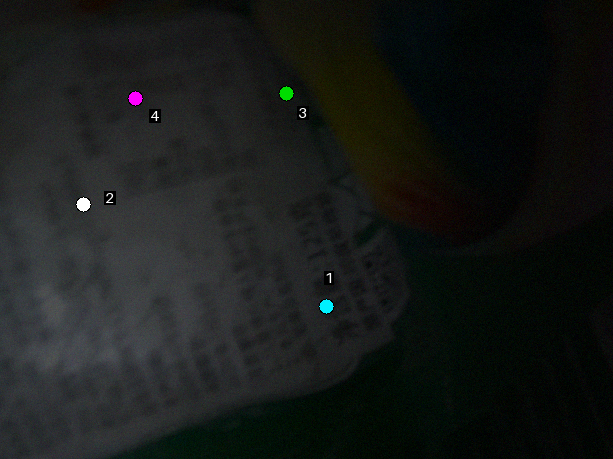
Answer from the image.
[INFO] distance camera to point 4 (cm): 7.9
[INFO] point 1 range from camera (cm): 8.3
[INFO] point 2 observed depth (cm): 7.4
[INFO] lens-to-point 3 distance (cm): 8.5
